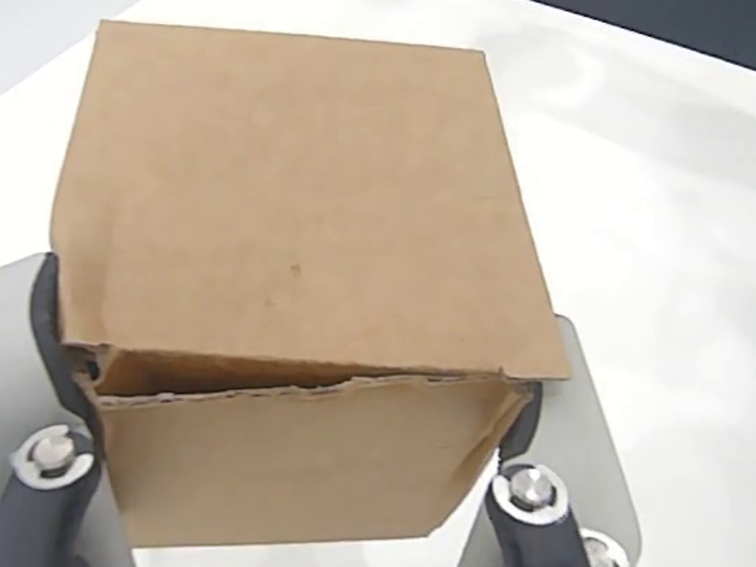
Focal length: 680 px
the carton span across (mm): 77
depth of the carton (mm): 111
